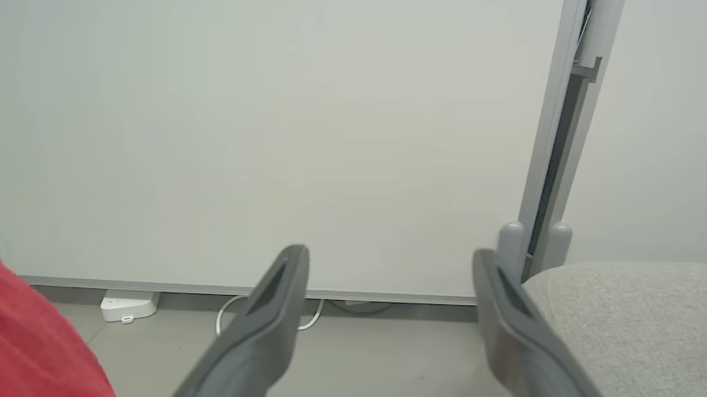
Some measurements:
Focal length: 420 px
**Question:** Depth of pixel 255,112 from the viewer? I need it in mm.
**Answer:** Estimated at 645 millimeters.

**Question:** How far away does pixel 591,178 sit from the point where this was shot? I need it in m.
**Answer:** Somewhere near 0.629 meters.

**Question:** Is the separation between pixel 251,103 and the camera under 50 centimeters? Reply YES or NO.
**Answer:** NO.

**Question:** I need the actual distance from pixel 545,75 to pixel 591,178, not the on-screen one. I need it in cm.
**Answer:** Around 18.4 centimeters, point to point.

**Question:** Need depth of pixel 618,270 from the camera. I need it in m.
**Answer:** Approximately 0.366 meters.

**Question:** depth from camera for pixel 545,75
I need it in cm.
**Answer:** Approximately 57.4 centimeters.

